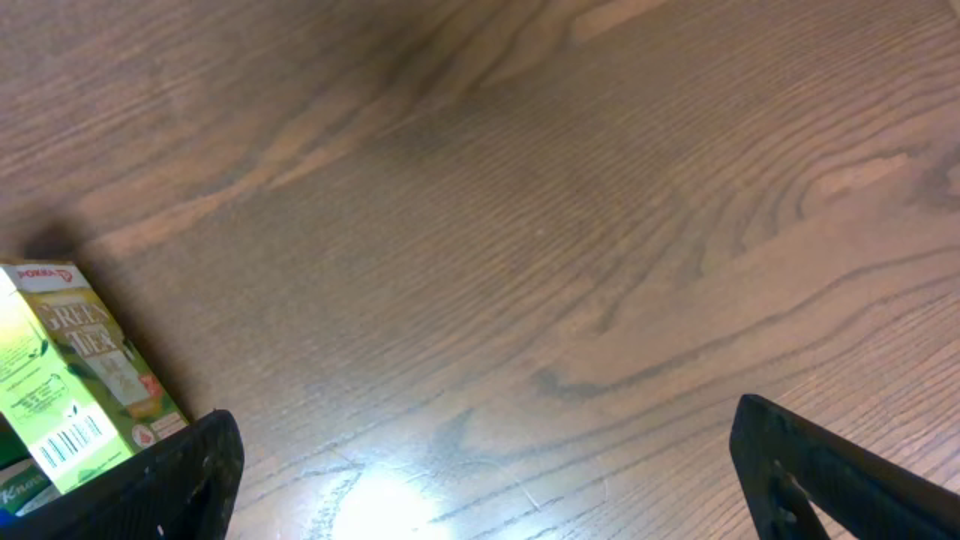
### Which way should I jog the tool to line it up with the carton @ column 66, row 377, left or right?
left

### Robot, how far forward along the tool axis is the carton @ column 66, row 377 from your fingertips? [inches] Number only.
4.7

